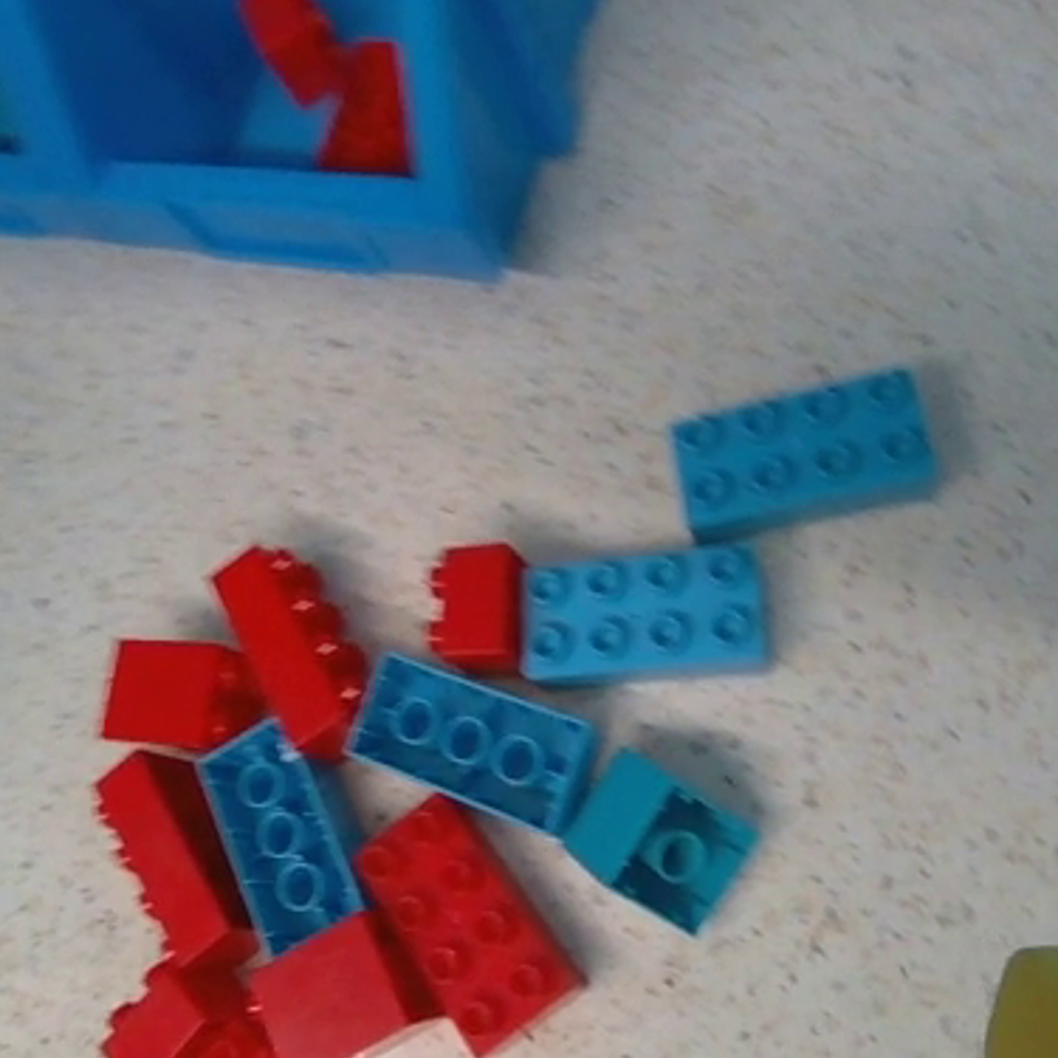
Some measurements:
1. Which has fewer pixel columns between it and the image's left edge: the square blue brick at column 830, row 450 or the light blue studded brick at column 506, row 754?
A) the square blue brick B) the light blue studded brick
B) the light blue studded brick
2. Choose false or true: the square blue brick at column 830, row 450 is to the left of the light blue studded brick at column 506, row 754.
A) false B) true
A) false
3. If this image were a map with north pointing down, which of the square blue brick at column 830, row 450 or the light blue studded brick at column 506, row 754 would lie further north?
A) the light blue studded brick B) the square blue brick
A) the light blue studded brick
